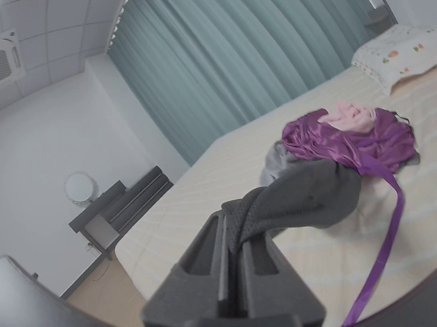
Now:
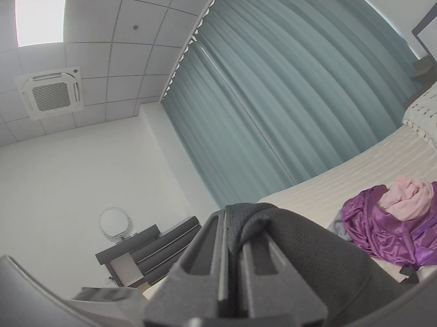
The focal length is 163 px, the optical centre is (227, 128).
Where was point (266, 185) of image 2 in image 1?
[222, 128]
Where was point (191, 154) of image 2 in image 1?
[145, 104]
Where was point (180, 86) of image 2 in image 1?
[126, 33]
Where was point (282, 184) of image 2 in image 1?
[238, 125]
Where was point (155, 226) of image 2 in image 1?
[119, 182]
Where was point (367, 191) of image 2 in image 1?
[307, 114]
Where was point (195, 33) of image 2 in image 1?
out of view
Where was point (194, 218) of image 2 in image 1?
[157, 168]
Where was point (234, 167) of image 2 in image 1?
[188, 112]
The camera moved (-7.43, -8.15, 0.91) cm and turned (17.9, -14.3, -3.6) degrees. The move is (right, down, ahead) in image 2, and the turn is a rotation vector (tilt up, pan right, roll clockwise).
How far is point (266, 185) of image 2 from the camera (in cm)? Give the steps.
Match in image 1: (222, 128)
Lens distortion: small
Corrected for the turn = (222, 128) rotated by (-17.9, 14.3, 3.6) degrees = (263, 183)
Disparity in x = 263 - 266 = -3 px, too small to triangulate
Depth ≈ 204.1 cm
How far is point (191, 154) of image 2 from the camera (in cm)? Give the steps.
Match in image 1: (145, 104)
Lens distortion: too large to triangulate
Depth ≈ 301.4 cm
